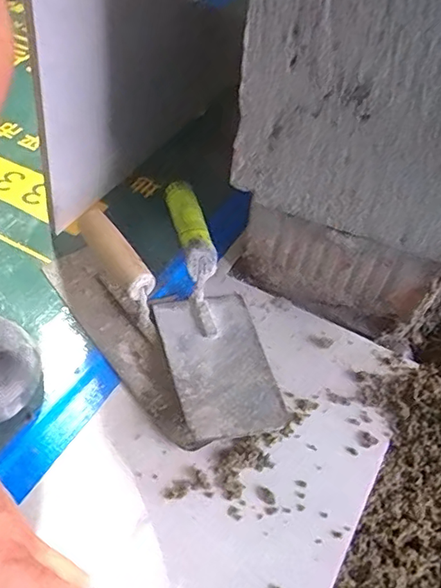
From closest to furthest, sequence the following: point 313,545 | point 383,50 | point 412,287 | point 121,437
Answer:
1. point 383,50
2. point 313,545
3. point 121,437
4. point 412,287

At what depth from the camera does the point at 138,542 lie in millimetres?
384

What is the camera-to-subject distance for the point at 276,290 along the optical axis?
0.56 meters

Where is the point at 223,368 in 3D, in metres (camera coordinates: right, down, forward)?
(0.003, 0.070, 0.475)

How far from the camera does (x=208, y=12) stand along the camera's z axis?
76.1 centimetres

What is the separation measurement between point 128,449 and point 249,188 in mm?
262

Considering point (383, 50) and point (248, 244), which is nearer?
point (383, 50)

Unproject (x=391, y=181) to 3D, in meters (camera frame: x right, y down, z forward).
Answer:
(0.135, -0.088, 0.412)

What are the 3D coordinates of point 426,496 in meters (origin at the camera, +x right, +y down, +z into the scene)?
(0.172, 0.170, 0.423)

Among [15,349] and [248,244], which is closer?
[15,349]

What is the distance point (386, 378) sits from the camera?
1.638ft

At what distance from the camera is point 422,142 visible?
379 millimetres

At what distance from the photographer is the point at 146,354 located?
0.49m

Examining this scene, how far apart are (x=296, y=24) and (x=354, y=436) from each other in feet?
1.10

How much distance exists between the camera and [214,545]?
38.7 cm

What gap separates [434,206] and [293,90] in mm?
142

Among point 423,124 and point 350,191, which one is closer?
point 423,124

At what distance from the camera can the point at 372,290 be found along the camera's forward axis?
1.688 feet

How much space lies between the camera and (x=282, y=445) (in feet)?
1.46

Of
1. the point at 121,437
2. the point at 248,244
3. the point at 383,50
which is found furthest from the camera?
the point at 248,244

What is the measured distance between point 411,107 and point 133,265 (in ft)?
0.85

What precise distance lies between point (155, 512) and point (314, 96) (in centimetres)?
34.6

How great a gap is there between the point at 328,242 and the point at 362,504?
23.4 cm
